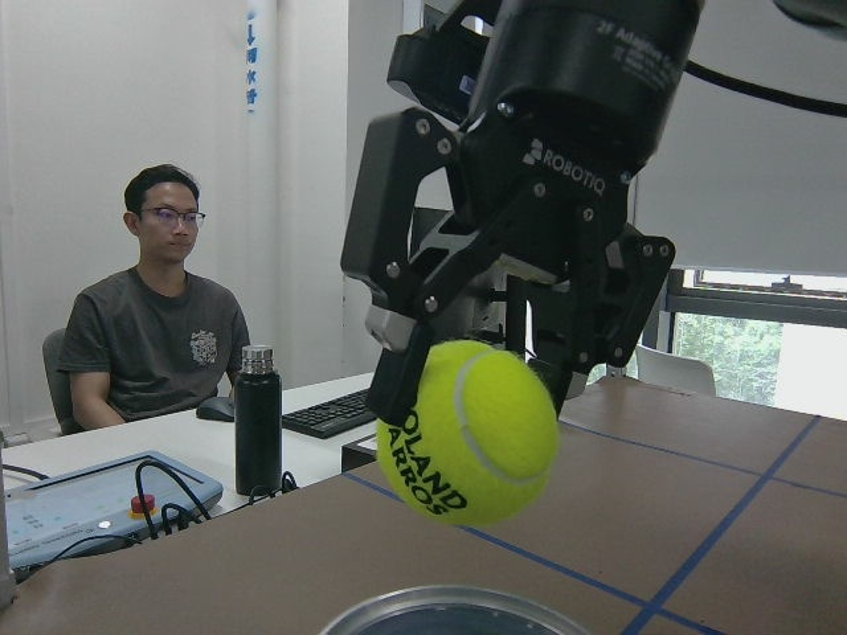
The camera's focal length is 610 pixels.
The tennis ball: how wide? Report lengths in millimeters. Answer: ~53 mm.
Depth of the black bottle from the viewer? Report lengths in millimeters. Answer: ~920 mm.
